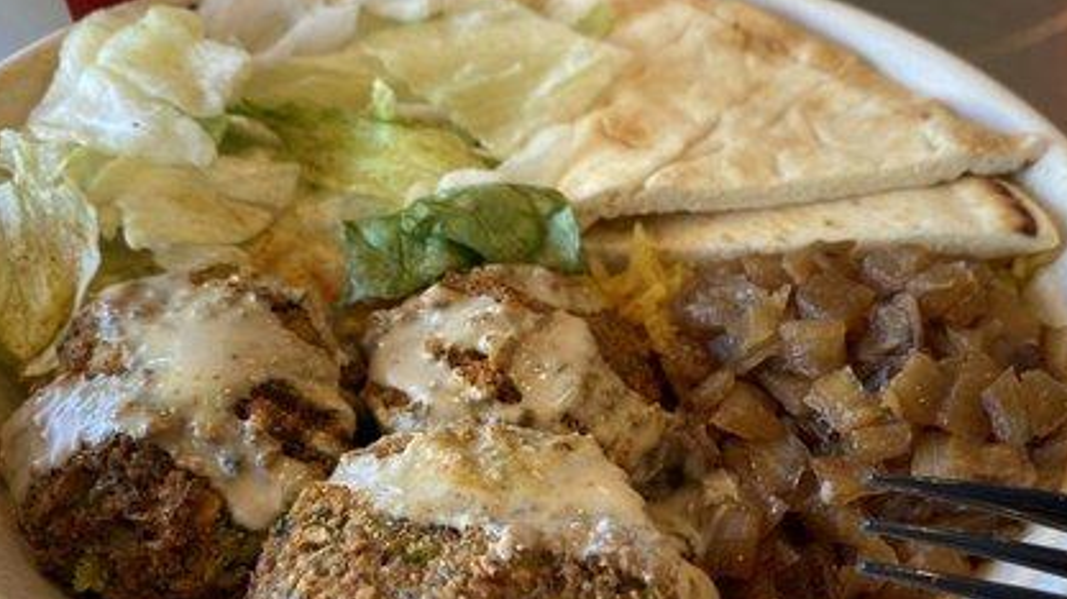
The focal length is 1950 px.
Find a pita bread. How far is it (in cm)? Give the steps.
Location: (738, 116)
Opposite edges: (456, 177), (1040, 147)
Apparent size = √((1040 - 456)² + (177 - 147)²) = 585 px
Physical size ≈ 8.8 cm
Distance = focal length · physical size / apparent size = 1950 · 8.8 / 585 = 29.3 cm
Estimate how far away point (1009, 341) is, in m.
0.263
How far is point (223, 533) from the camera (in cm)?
23.7
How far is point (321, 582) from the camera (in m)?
0.221
